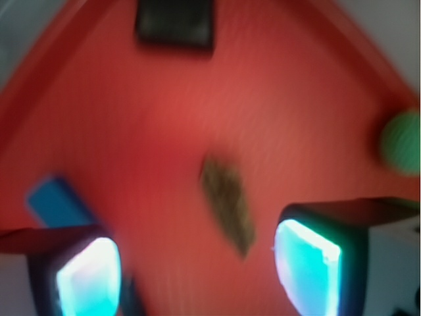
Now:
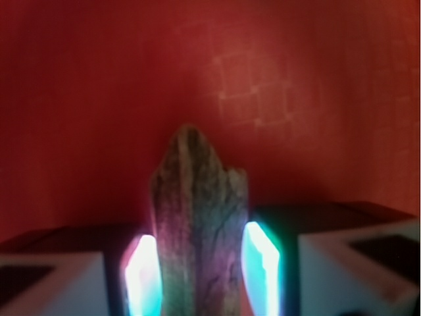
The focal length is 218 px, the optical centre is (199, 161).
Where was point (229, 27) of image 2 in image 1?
[261, 118]
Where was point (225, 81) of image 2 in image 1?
[257, 140]
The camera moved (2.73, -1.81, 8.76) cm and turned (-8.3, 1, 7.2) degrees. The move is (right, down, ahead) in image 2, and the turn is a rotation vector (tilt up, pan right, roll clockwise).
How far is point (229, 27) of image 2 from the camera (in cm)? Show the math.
In image 1: (261, 118)
Lens distortion: small
With the camera's turn undone = (261, 118) rotated by (8.3, -1, -7.2) degrees = (251, 77)
Parallax in y = 77 - 27 = 50 px
Pixels from centre = 77 - 161 = -84 px
Depth = (focal length × move down - pixels from centre × move ahead) / parallax = (218 × (-1.81) - (-84) × 8.76) / 50 = (-394.58 - (-735.84)) / 50 = 341.26 / 50 = 6.8 cm
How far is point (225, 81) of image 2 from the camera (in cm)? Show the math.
In image 1: (257, 140)
Lens distortion: small
With the camera's turn undone = (257, 140) rotated by (8.3, -1, -7.2) degrees = (249, 101)
Parallax in x = 249 - 225 = 24 px
Pixels from centre = 249 - 199 = 50 px
Depth = (focal length × move right - pixels from centre × move ahead) / parallax = (218 × 2.73 - 50 × 8.76) / 24 = (595.14 - 438) / 24 = 157.14 / 24 = 6.5 cm
